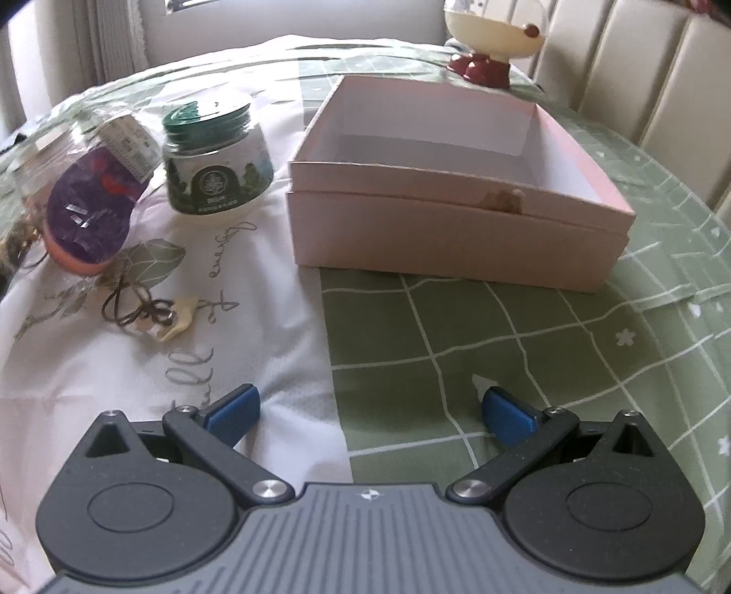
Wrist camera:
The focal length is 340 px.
Between the spot at pixel (175, 466) and the spot at pixel (656, 416), the one closer to the camera is the spot at pixel (175, 466).
The straight-line distance between the spot at pixel (175, 466) and the spot at pixel (336, 386) is 9.5 centimeters.
Checking the spot at pixel (283, 119) against the spot at pixel (336, 386), the farther from the camera turns out to be the spot at pixel (283, 119).
The estimated distance from the spot at pixel (241, 141) to the spot at pixel (463, 289) is 16.7 centimeters.
Seen from the camera, the spot at pixel (463, 289) lies at a depth of 19.1 centimeters.
Along the camera's viewing axis, the spot at pixel (241, 141) is 19.0 centimeters out.
As the crow flies, the spot at pixel (656, 416) to the spot at pixel (283, 119) is 41.7 centimeters.
The range from the camera to the spot at pixel (153, 57) is 127.1 centimeters.
